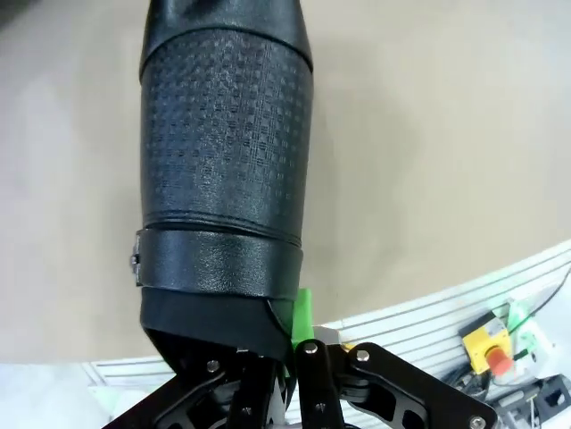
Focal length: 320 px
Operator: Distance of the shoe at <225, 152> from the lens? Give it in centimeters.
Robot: 10.2 cm
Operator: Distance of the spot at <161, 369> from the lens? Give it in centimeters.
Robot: 50.0 cm
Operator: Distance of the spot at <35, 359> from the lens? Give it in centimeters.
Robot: 32.3 cm
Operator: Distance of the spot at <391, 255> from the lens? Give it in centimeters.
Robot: 26.9 cm
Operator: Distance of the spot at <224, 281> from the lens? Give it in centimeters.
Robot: 10.0 cm
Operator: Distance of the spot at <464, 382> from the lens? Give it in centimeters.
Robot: 50.5 cm
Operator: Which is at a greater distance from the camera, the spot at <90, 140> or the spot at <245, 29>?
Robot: The spot at <90, 140>
